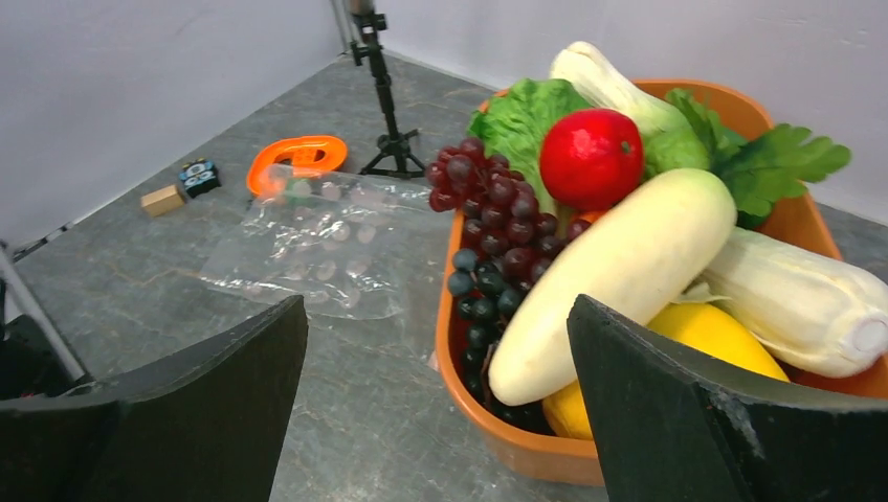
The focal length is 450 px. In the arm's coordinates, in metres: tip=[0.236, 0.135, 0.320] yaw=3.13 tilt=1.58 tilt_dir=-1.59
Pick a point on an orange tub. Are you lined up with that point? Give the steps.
Orange tub: at (794, 219)
Spot straight below the gripper: (479, 501)
Offset right in the image ≈ 0.260 m
Offset up in the image ≈ 0.158 m
Image right, in the arm's axes = (cos(yaw), sin(yaw)) = (cos(3.13), sin(3.13)) = (-1.000, 0.012)
Image up, in the arm's axes = (-sin(yaw), cos(yaw)) = (-0.012, -1.000)
Move = offset right × image right + offset up × image up = 0.260 × (-1.000, 0.012) + 0.158 × (-0.012, -1.000) = (-0.262, -0.155) m
Goal = tip + move = (0.236, 0.135) + (-0.262, -0.155) = (-0.026, -0.020) m
Distance to move = √((-0.262)² + (-0.155)²) = 0.304 m
Lined up (within 0.02 m)? 0.304 ≥ 0.02, so no
